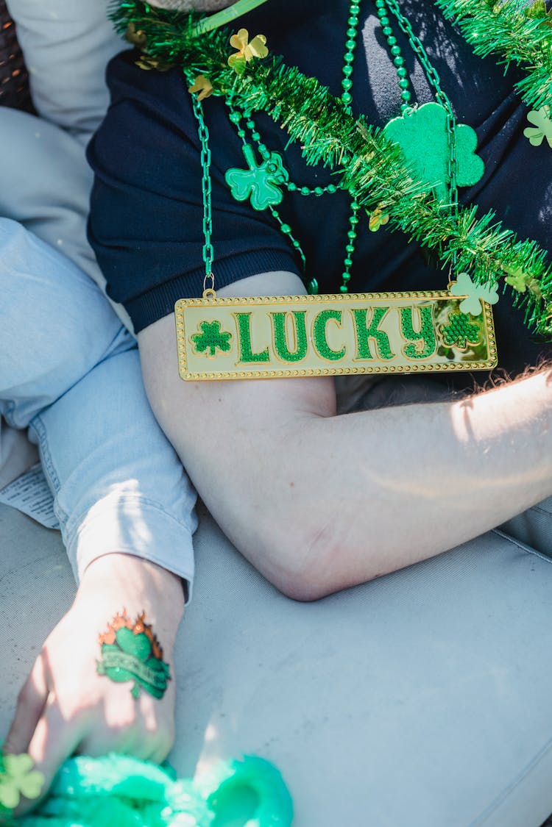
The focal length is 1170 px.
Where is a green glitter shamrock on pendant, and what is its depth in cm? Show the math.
Pixel: (436, 148)
Edge pixels: (394, 117), (476, 183)
Apparent span = √((476 − 394)² + (183 − 117)²) = 105 px
True span ≈ 7.9 cm
Distance = focal length × true span / apparent span = 1170 × 7.9 / 105 = 88.0 cm
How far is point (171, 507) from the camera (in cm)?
87.8
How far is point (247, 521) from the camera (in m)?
0.855
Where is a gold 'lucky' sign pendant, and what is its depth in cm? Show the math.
Pixel: (331, 335)
Edge pixels: (177, 337), (492, 332)
Apparent span = √((492 − 177)² + (337 − 332)²) = 315 px
True span ≈ 23.8 cm
Distance = focal length × true span / apparent span = 1170 × 23.8 / 315 = 88.4 cm
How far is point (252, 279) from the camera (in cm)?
88.5
